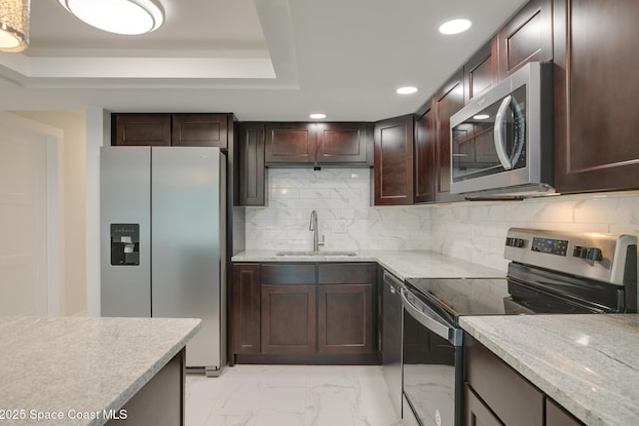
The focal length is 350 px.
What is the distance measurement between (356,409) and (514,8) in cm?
235

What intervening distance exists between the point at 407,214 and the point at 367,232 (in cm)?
44

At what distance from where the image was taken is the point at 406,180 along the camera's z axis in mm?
2909

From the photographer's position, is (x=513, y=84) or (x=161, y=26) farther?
(x=161, y=26)

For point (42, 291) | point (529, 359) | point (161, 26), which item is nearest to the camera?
point (529, 359)

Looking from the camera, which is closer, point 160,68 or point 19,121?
point 160,68

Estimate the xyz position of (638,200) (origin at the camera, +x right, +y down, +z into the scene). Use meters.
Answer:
(1.17, -0.04, 1.28)

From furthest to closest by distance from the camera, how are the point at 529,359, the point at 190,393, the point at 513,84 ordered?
the point at 190,393 > the point at 513,84 > the point at 529,359

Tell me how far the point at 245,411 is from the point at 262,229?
1.65 meters

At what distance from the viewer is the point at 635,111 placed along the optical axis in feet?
2.93

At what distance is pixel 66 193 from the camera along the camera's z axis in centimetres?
380

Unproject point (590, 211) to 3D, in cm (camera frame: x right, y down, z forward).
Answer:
(117, 0, 151)

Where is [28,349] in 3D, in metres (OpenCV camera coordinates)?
(-0.78, 0.37, 0.93)

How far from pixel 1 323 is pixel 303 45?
166cm

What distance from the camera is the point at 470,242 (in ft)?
8.61

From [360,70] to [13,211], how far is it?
3.47 m

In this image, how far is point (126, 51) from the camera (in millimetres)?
2282

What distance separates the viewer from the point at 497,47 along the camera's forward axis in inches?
61.1

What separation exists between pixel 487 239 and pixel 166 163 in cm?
242

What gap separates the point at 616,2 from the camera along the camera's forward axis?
0.95 m

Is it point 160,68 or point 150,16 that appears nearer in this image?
point 150,16

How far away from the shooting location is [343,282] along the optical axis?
2912 millimetres

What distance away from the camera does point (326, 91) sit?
7.91 feet
